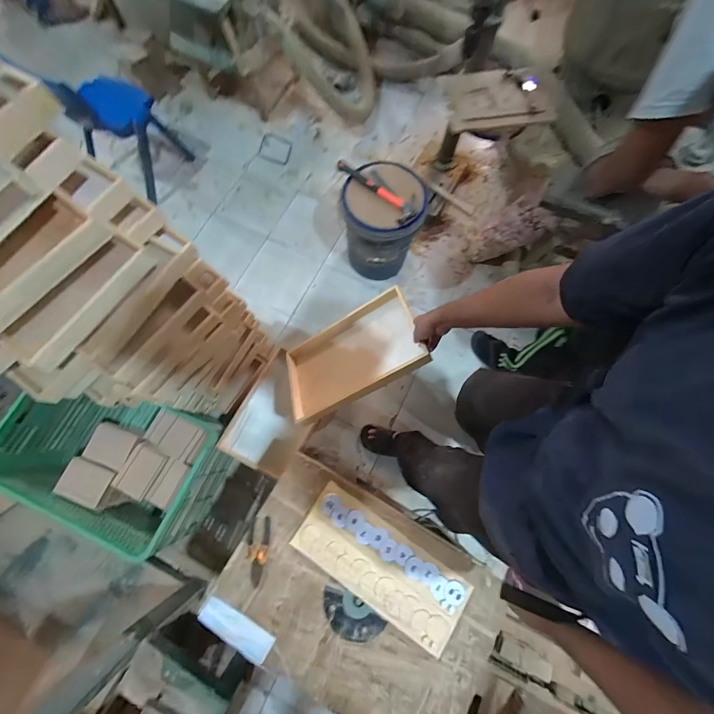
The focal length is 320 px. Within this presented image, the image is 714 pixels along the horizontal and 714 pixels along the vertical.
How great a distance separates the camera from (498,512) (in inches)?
19.94

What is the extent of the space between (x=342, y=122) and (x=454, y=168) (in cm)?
62.7

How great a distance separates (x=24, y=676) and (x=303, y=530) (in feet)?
3.742

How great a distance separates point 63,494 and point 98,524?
0.485 ft

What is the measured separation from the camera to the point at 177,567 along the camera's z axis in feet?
3.747

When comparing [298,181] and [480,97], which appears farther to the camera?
[298,181]

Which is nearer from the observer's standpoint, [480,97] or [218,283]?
[218,283]

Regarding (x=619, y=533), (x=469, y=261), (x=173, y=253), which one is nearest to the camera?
(x=619, y=533)

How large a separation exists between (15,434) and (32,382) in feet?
2.586

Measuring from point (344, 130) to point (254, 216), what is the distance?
0.739 meters

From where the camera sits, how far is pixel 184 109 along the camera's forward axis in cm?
162.6

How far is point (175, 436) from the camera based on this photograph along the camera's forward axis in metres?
1.064

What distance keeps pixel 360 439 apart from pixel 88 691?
905 millimetres

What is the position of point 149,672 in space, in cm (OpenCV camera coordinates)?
(-48.9, 74.5, 75.9)

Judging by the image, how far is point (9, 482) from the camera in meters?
1.014

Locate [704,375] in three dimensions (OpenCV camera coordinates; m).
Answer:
(0.233, 0.012, 0.216)

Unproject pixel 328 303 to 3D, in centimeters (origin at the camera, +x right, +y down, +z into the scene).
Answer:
(-13.5, -25.0, 150.1)

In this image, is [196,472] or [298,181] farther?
[298,181]

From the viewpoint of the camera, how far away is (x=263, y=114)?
1.727 metres

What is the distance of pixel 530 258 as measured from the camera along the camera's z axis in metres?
1.502

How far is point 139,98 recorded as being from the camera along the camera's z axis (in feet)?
4.255

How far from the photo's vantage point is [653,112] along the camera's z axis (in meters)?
0.535

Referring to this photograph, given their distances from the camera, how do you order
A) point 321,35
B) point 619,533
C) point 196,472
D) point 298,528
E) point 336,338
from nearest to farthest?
1. point 619,533
2. point 298,528
3. point 336,338
4. point 196,472
5. point 321,35
